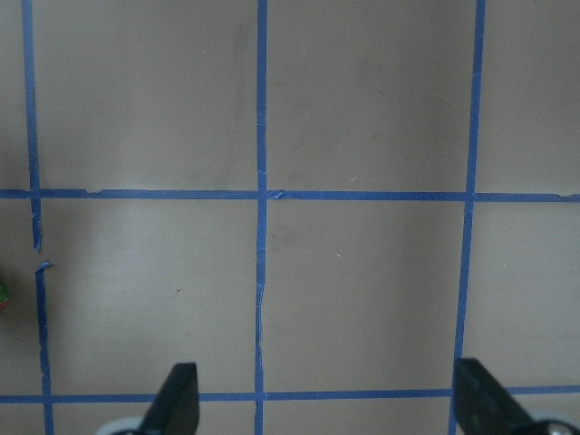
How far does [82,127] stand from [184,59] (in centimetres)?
13.0

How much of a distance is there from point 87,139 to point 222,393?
32.4 centimetres

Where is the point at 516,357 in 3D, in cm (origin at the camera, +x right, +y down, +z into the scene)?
(27.3, 16.8, 51.0)

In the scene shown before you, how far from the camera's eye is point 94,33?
43.4 centimetres

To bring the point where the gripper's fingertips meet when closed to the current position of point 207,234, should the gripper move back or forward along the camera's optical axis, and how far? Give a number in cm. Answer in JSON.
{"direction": "forward", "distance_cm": 30.8}

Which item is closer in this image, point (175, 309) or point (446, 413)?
point (175, 309)

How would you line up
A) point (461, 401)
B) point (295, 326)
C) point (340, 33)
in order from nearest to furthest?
point (461, 401) → point (340, 33) → point (295, 326)

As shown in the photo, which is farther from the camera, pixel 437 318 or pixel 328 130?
pixel 437 318

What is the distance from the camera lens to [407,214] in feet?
1.572

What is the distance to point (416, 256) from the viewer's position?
0.486m

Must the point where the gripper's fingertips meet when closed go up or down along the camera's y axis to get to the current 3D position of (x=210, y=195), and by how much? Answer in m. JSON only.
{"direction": "up", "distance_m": 0.084}

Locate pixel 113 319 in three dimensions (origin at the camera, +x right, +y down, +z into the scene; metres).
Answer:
(-0.200, 0.113, 0.473)

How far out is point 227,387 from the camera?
0.492 meters

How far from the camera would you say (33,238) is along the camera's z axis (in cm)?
45.7

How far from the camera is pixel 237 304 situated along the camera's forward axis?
0.480m

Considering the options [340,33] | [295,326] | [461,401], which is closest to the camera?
[461,401]

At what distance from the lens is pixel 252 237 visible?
18.57 inches

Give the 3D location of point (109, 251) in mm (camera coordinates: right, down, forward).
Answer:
(-201, 36, 464)

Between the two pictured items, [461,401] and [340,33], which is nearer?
[461,401]

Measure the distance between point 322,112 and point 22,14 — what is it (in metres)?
0.325

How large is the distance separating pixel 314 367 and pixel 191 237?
209 mm

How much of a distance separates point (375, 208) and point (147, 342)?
301mm

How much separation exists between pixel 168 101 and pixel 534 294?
1.560 ft

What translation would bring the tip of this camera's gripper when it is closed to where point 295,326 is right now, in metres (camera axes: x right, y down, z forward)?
(-0.007, 0.067, 0.327)

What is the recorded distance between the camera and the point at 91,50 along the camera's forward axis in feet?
1.431

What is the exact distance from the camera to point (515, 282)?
0.497 metres

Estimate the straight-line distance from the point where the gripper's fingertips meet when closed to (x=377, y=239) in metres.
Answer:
0.333
